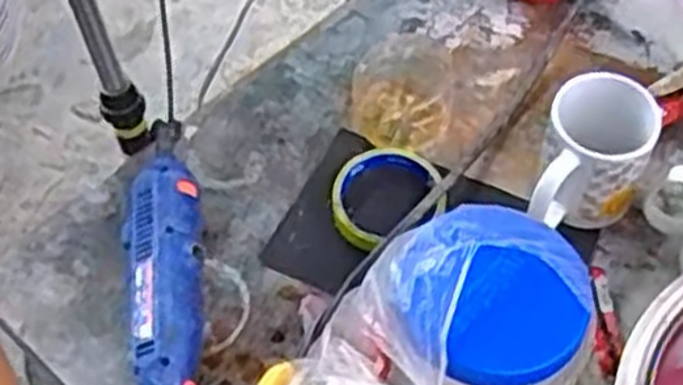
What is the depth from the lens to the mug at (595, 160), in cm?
75.2
